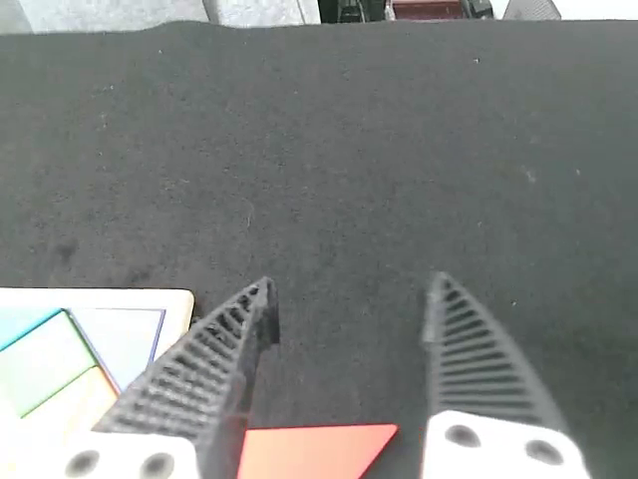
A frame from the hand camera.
Q1. Could you estimate how far the spot at pixel (48, 168) is from the camera?
[1] 0.288 meters [2] 0.160 meters [3] 0.089 meters [4] 0.518 meters
A1. [1]

Q2. Need the farther of the spot at pixel (22, 113) and the spot at pixel (482, 354) from the camera.
[1] the spot at pixel (22, 113) [2] the spot at pixel (482, 354)
A2. [1]

Q3. Which one is less deep in the scene, the spot at pixel (432, 179) or the spot at pixel (273, 379)?
[1] the spot at pixel (432, 179) [2] the spot at pixel (273, 379)
A3. [2]

Q4. Which one is less deep in the scene, the spot at pixel (16, 257) or the spot at pixel (630, 83)?
[1] the spot at pixel (16, 257) [2] the spot at pixel (630, 83)
A4. [1]

Q5. How far is the spot at pixel (482, 354) from the spot at pixel (16, 257)?
[1] 0.131 meters [2] 0.250 meters [3] 0.036 meters [4] 0.068 meters
A5. [2]

